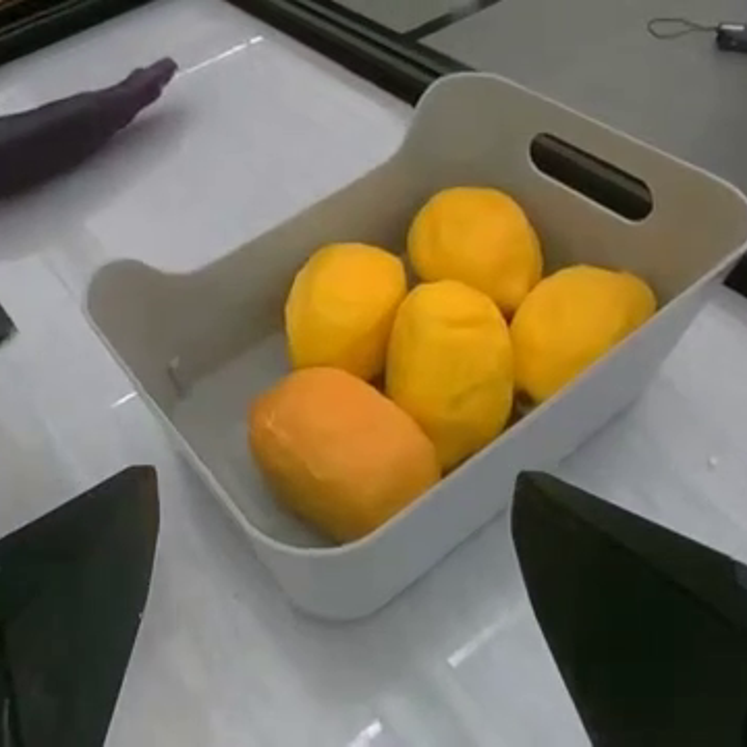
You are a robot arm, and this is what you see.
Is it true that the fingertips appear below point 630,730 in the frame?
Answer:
No.
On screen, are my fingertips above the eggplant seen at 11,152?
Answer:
No.
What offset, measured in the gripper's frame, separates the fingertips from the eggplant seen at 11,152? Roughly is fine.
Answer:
Left 0.17 m / up 0.04 m / forward 0.31 m.
